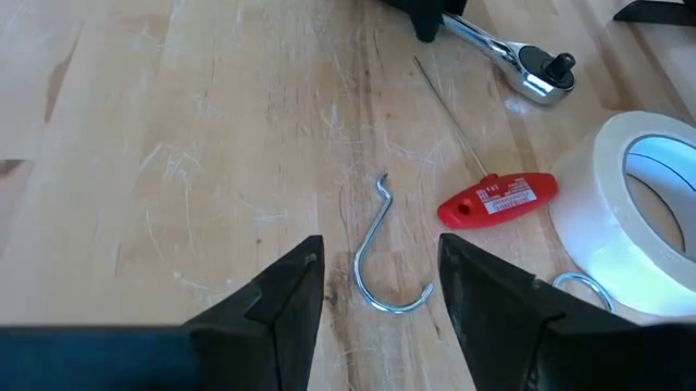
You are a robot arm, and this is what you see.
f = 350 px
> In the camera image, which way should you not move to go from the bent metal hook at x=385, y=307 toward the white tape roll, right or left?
Left
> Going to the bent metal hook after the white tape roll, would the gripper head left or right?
Left
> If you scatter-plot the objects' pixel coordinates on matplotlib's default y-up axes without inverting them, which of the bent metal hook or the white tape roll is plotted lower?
The white tape roll
